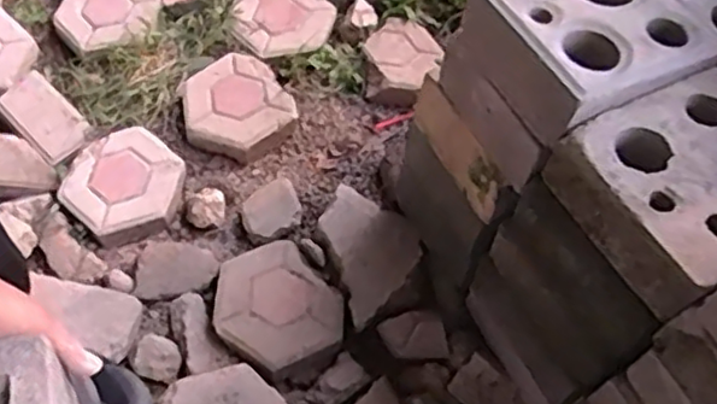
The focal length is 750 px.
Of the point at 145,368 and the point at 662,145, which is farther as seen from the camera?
the point at 145,368

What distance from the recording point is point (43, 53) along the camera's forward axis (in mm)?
1418

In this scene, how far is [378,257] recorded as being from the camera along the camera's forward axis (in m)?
1.207

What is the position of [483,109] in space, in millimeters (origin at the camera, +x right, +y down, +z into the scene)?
(149, -113, 934)

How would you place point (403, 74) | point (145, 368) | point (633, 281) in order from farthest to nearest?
point (403, 74) → point (145, 368) → point (633, 281)

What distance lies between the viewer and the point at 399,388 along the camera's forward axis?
3.831ft

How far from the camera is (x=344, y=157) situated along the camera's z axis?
1.352 m

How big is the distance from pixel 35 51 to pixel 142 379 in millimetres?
716

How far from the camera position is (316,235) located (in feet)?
4.053

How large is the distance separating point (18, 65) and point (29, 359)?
1.147 meters

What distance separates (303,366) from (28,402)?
81.3 cm

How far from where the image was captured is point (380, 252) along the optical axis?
1212mm

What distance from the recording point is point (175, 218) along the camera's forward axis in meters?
1.259

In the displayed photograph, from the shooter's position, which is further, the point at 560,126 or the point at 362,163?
the point at 362,163

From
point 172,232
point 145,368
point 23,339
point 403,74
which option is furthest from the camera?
point 403,74

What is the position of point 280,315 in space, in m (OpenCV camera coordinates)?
(-0.122, 0.173, 1.144)

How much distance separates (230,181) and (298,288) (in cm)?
24.5

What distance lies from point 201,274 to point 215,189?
14.7 centimetres

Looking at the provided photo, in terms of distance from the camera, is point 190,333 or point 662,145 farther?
point 190,333

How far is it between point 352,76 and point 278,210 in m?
0.348

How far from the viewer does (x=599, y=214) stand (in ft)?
2.655

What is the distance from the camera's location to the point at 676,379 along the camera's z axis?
785mm

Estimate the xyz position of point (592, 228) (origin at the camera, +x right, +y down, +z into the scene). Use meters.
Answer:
(0.242, 0.027, 0.827)
